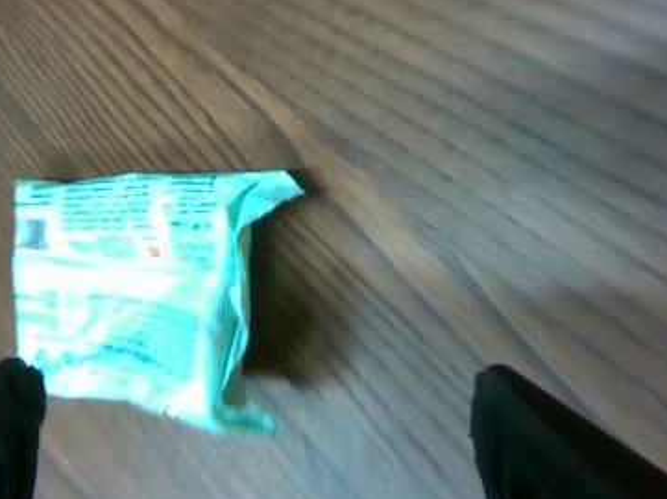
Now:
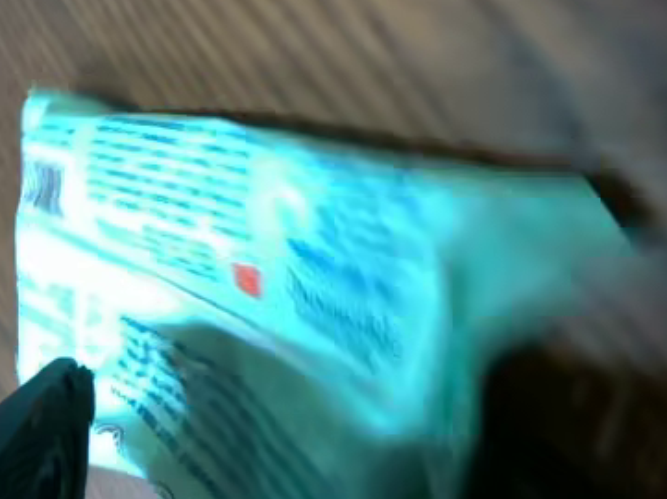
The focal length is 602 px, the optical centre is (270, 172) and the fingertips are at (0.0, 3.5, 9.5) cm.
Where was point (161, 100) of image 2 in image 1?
[100, 174]
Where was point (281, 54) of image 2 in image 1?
[166, 140]
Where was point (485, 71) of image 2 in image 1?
[258, 138]
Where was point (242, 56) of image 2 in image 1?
[145, 143]
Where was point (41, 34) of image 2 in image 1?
[19, 143]
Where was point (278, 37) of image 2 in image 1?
[163, 132]
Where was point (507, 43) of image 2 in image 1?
[266, 125]
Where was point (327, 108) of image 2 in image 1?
[191, 166]
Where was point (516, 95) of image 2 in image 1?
[272, 147]
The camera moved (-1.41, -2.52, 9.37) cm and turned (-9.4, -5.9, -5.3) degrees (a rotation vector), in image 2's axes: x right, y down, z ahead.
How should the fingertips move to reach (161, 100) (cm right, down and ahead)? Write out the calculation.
In image 1: (100, 174)
Lens distortion: small
Corrected for the turn = (100, 174) rotated by (9.4, 5.9, 5.3) degrees = (168, 63)
Shift in y = 63 − 100 = -37 px
Pixels from centre = 63 − 172 = -109 px
Depth = (focal length × move down − pixels from centre × move ahead) / shift = (602 × (-2.52) − (-109) × 9.37) / (-37) = (-1517.04 − (-1021.33)) / (-37) = -495.71 / (-37) = 13.4 cm
Right of the camera = (x − centre x) × depth / focal length = (161 − 270) × 13.4 / 602 = -2.4 cm
Down from the camera = (y − centre y) × depth / focal length = (100 − 172) × 13.4 / 602 = -1.6 cm
Offset = (right, down, depth) − fingertips = (-2.4, -1.6, 13.4) − (0.0, 3.5, 9.5) = (-2.4, -5.1, 3.9) cm
Would the fingertips close on that exact spot? no
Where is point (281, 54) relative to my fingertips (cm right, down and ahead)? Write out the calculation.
In image 1: (166, 140)
Lens distortion: small
Corrected for the turn = (166, 140) rotated by (9.4, 5.9, 5.3) degrees = (235, 33)
Shift in x = 235 − 281 = -46 px
Pixels from centre = 235 − 270 = -35 px
Depth = (focal length × move right − pixels from centre × move ahead) / shift = (602 × (-1.41) − (-35) × 9.37) / (-46) = (-848.82 − (-327.95)) / (-46) = -520.87 / (-46) = 11.3 cm
Right of the camera = (x − centre x) × depth / focal length = (281 − 270) × 11.3 / 602 = 0.2 cm
Down from the camera = (y − centre y) × depth / focal length = (54 − 172) × 11.3 / 602 = -2.2 cm
Offset = (right, down, depth) − fingertips = (0.2, -2.2, 11.3) − (0.0, 3.5, 9.5) = (0.2, -5.7, 1.8) cm
Would the fingertips close on that exact spot? no
